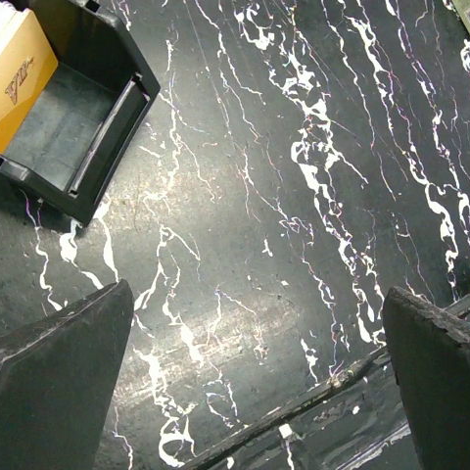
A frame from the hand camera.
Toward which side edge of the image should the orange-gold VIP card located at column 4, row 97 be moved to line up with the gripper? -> right
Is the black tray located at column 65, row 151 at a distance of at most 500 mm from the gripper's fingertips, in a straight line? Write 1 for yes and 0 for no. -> 1
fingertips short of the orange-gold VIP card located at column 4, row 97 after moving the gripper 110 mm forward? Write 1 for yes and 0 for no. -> 1
